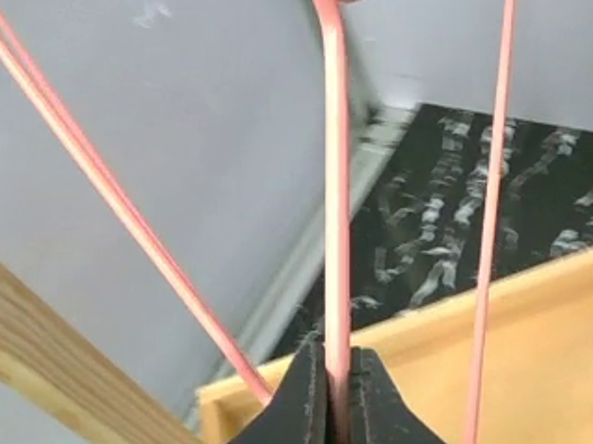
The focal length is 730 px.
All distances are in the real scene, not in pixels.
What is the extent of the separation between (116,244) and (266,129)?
0.21 metres

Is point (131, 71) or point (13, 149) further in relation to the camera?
point (131, 71)

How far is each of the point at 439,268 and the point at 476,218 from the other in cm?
6.8

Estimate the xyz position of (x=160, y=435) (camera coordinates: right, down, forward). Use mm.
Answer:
(-83, 132, 446)

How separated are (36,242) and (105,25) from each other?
17.3cm

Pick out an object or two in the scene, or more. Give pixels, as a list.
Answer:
- bare pink hanger [333, 97]

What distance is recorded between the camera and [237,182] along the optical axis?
74.0 centimetres

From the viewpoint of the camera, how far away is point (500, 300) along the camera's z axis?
0.59 metres

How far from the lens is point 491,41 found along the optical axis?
0.71m

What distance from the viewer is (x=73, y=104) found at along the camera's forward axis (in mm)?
565

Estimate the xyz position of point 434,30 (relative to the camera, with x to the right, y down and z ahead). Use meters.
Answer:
(0.141, -0.195, 0.745)

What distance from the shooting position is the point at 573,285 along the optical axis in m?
0.60

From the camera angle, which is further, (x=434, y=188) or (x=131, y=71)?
(x=434, y=188)

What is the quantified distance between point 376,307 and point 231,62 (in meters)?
0.27

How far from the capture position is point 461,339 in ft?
2.04

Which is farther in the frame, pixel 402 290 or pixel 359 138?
pixel 359 138

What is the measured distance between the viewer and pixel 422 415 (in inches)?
23.49

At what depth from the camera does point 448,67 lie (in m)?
0.78
